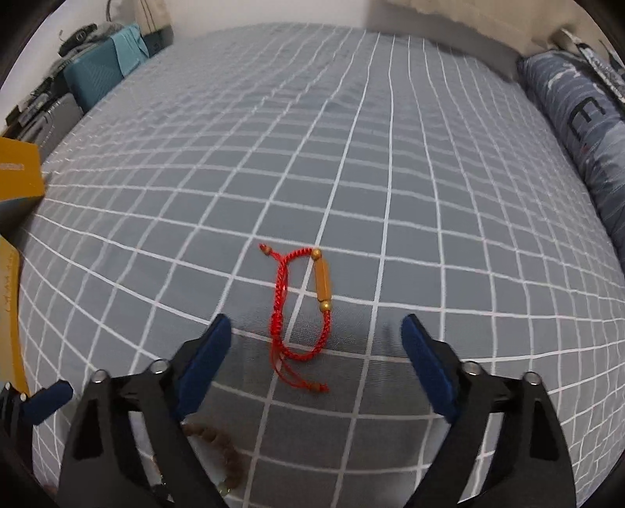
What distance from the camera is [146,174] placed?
0.727 feet

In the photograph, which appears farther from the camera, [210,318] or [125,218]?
[125,218]

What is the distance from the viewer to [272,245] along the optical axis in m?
0.176

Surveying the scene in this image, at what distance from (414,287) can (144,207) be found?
25.7cm

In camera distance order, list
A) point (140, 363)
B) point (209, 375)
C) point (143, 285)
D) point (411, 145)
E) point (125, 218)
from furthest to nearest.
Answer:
point (411, 145) → point (125, 218) → point (143, 285) → point (140, 363) → point (209, 375)

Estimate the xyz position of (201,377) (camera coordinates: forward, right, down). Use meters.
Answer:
(0.077, -0.046, 0.048)

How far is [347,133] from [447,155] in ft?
0.443

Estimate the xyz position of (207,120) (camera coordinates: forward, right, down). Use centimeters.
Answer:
(28.7, -16.5, -19.7)

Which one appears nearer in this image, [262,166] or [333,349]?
[333,349]

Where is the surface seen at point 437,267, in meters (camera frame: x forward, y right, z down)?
(0.172, 0.093, 0.010)

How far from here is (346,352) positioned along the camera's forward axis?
13.6 cm

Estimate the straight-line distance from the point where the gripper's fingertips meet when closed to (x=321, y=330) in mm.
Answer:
17

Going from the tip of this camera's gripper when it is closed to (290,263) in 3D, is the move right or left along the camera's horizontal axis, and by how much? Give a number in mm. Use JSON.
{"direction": "left", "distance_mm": 21}

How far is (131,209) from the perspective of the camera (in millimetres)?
191

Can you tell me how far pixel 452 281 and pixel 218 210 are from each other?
200mm

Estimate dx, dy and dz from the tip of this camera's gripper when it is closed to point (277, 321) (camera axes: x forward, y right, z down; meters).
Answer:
(0.013, -0.027, 0.004)

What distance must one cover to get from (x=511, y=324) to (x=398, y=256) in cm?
11.7

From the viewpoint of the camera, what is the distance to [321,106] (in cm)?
30.6

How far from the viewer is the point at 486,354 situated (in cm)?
13.3

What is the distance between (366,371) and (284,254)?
0.097 metres

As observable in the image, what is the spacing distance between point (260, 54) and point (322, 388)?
2.314ft

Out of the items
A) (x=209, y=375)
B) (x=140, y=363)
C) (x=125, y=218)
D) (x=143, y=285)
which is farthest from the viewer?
(x=125, y=218)

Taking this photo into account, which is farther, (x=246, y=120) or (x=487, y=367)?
(x=246, y=120)

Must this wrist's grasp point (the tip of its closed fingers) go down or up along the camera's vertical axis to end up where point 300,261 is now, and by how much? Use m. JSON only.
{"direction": "up", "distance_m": 0.032}

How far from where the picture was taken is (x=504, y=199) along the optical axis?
23.0 centimetres

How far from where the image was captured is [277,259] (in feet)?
0.554

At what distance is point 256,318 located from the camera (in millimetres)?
145
